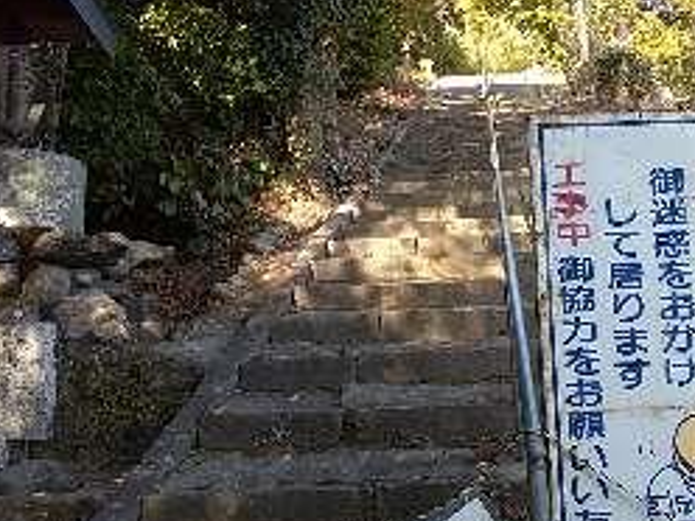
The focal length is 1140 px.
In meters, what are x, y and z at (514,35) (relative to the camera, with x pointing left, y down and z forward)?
(-2.97, -4.01, 19.96)

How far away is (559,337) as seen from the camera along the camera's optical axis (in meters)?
3.25

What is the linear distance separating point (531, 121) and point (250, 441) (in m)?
2.73

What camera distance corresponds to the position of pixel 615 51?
13008mm

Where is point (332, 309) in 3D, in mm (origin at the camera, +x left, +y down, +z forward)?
(89, 311, 7316)

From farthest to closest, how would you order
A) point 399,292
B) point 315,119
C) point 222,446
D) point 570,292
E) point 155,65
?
point 315,119 > point 155,65 > point 399,292 > point 222,446 > point 570,292

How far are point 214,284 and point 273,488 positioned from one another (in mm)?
3404

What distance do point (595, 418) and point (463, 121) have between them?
427 inches

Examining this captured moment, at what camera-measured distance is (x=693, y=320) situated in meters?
3.20

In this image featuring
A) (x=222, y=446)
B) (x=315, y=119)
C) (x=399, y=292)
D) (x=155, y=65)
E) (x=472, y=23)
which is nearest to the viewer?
(x=222, y=446)

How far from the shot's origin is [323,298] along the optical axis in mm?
7565

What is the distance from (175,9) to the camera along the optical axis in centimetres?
881

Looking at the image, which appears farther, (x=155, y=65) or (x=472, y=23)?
(x=472, y=23)

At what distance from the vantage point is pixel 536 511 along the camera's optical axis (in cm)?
305

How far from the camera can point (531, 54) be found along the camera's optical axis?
1973 cm

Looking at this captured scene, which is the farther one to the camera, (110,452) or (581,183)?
(110,452)

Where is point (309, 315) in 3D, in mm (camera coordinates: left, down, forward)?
(224, 335, 7088)

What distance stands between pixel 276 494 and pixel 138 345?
2.42 metres

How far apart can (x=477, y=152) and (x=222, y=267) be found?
399 cm

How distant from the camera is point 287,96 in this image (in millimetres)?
10266

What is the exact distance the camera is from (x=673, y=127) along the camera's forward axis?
3.42 meters

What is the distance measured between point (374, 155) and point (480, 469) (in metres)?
7.01
